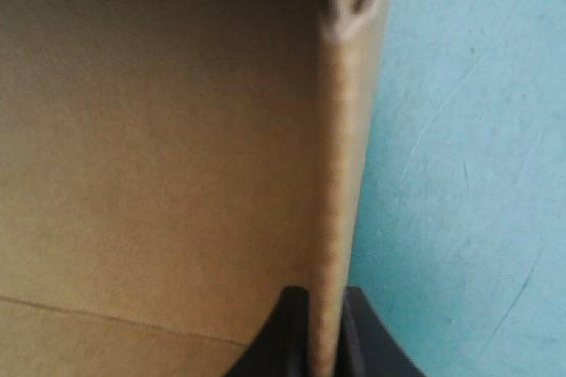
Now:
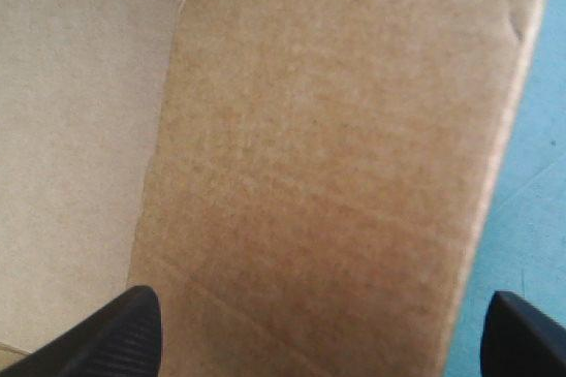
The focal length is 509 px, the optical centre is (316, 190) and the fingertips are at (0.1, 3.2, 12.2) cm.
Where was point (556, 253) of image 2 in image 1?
[489, 143]
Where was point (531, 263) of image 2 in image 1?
[470, 155]
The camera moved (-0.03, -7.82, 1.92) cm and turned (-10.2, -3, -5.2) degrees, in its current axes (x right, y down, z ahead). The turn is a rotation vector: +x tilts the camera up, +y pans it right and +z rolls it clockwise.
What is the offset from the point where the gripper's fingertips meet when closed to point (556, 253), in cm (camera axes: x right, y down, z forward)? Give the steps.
Match in image 1: (489, 143)
Lens distortion: small
With the camera's turn undone = (489, 143) rotated by (10.2, 3, 5.2) degrees = (533, 66)
Disparity in y = 66 - 253 = -187 px
Pixels from centre = 66 - 190 = -124 px
Depth = (focal length · move down - pixels from centre · move ahead) / disparity = (509 · (-7.82) - (-124) · 1.92) / (-187) = (-3980.38 - (-238.08)) / (-187) = -3742.3 / (-187) = 20.0 cm
Right of the camera ≈ 9.3 cm
Down from the camera ≈ 2.4 cm
Offset = (right, down, depth) - fingertips = (9.3, 2.4, 20.0) - (0.1, 3.2, 12.2) = (9.2, -0.8, 7.8) cm
Would the fingertips close on that exact spot? no
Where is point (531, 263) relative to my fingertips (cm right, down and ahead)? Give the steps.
Match in image 1: (470, 155)
Lens distortion: small
With the camera's turn undone = (470, 155) rotated by (10.2, 3, 5.2) degrees = (511, 77)
Disparity in y = 77 - 263 = -186 px
Pixels from centre = 77 - 190 = -113 px
Depth = (focal length · move down - pixels from centre · move ahead) / disparity = (509 · (-7.82) - (-113) · 1.92) / (-186) = (-3980.38 - (-216.96)) / (-186) = -3763.42 / (-186) = 20.2 cm
Right of the camera = (x - centre x) · depth / focal length = (531 - 316) · 20.2 / 509 = 8.5 cm
Down from the camera = (y - centre y) · depth / focal length = (263 - 190) · 20.2 / 509 = 2.9 cm
Offset = (right, down, depth) - fingertips = (8.5, 2.9, 20.2) - (0.1, 3.2, 12.2) = (8.4, -0.3, 8.0) cm
Would the fingertips close on that exact spot? no
